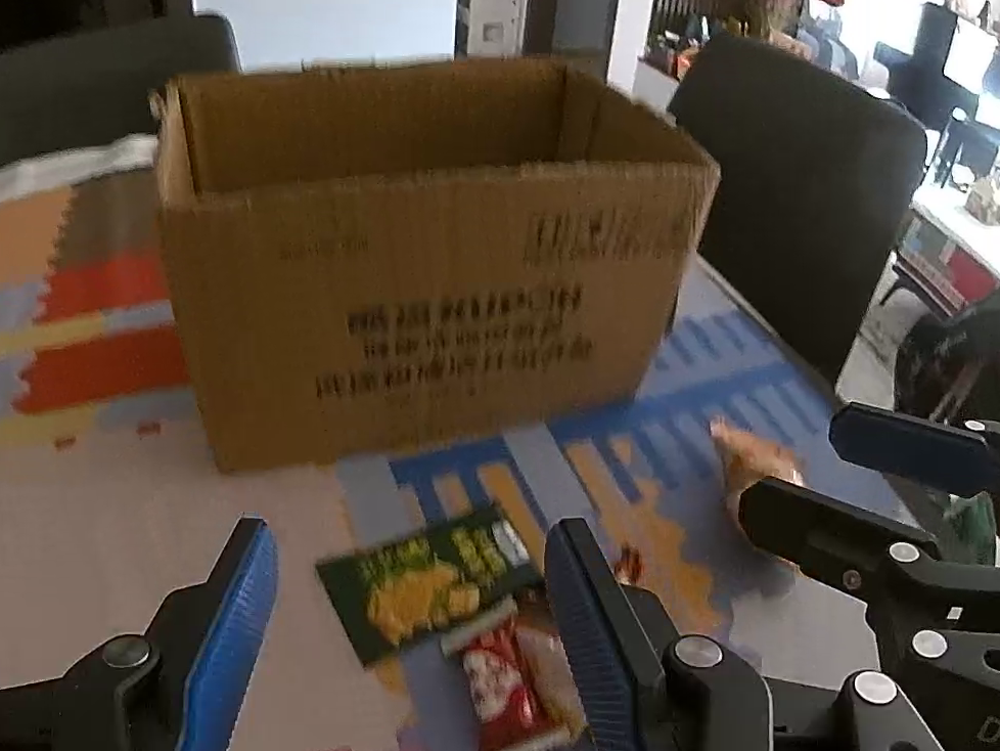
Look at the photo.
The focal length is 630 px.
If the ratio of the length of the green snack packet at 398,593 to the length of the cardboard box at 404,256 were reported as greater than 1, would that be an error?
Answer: Yes.
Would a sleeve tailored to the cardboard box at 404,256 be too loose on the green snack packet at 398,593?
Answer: Yes.
